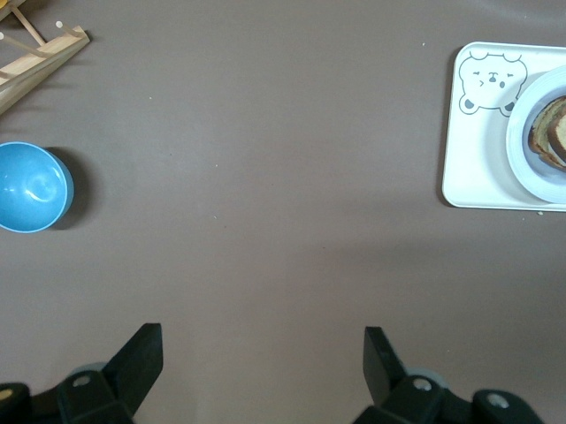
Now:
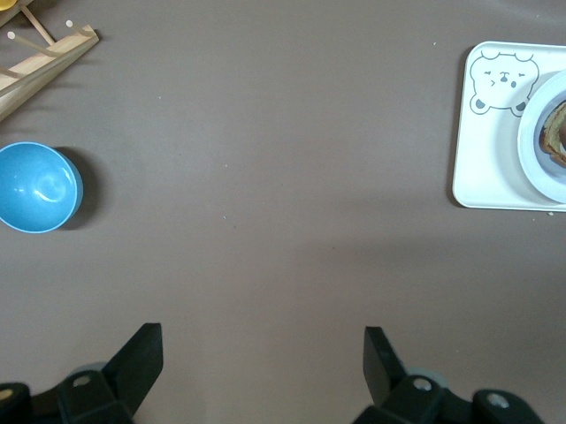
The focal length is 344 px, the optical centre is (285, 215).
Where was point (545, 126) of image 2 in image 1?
[533, 126]
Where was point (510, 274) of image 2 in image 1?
[501, 273]
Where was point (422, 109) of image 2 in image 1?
[411, 109]
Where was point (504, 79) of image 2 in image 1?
[493, 79]
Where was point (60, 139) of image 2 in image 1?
[51, 139]
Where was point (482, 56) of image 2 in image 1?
[471, 56]
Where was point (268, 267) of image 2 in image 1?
[259, 266]
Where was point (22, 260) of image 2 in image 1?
[13, 260]
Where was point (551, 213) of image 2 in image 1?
[540, 212]
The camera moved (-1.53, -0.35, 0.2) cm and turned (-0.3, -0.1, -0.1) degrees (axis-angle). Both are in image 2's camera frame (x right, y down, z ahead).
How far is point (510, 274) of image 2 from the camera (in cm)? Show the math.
Match in image 1: (501, 273)
Lens distortion: small
Corrected for the turn = (501, 273) rotated by (0.3, 0.1, 0.1) degrees = (502, 272)
Parallax in x = 502 - 510 = -8 px, too small to triangulate
Depth by eye ≈ 60.3 cm
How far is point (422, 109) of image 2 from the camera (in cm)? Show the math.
Match in image 1: (411, 109)
Lens distortion: small
Corrected for the turn = (411, 109) rotated by (0.3, 0.1, 0.1) degrees = (412, 107)
Parallax in x = 412 - 422 = -10 px
Pixels from centre = 412 - 285 = 127 px
Depth = (focal length · move right - pixels from centre · move ahead) / parallax = (344 · (-1.53) - 127 · 0.2) / (-10) = (-526.32 - 25.4) / (-10) = -551.72 / (-10) = 55.2 cm
